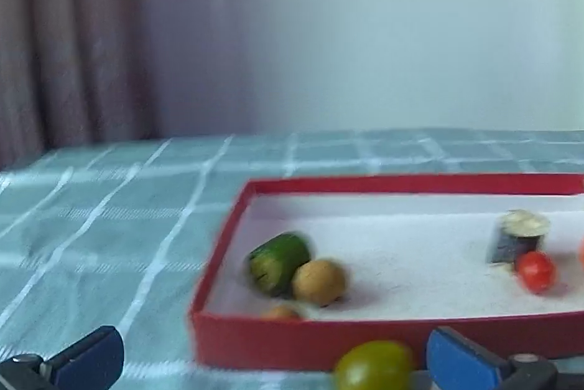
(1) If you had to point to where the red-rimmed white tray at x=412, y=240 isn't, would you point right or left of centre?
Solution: left
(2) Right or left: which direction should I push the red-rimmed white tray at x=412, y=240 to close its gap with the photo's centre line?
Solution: left
